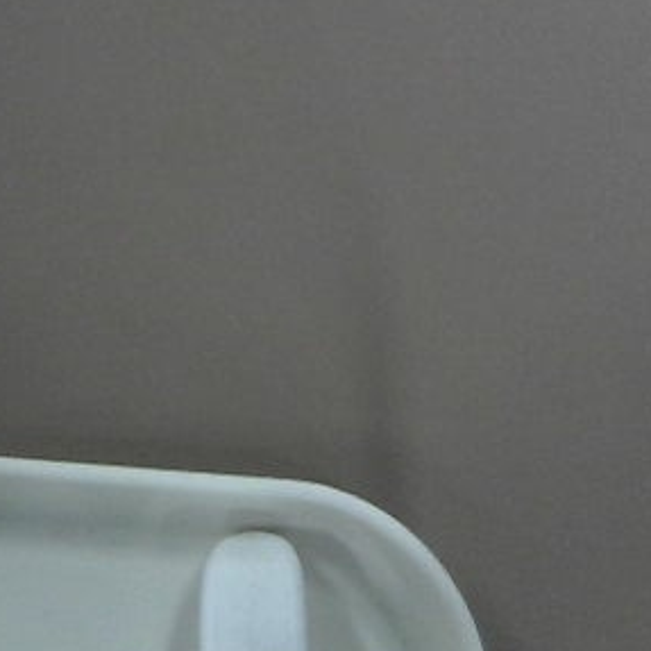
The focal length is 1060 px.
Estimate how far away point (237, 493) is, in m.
0.18
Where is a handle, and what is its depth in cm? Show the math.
Location: (252, 636)
Opposite edges: (200, 640), (307, 640)
Size in the image = 307 - 200 = 107 px
Physical size ≈ 1.8 cm
Depth = focal length · physical size / size in the image = 1060 · 1.8 / 107 = 17.8 cm
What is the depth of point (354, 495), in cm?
19.6
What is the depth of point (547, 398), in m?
0.20
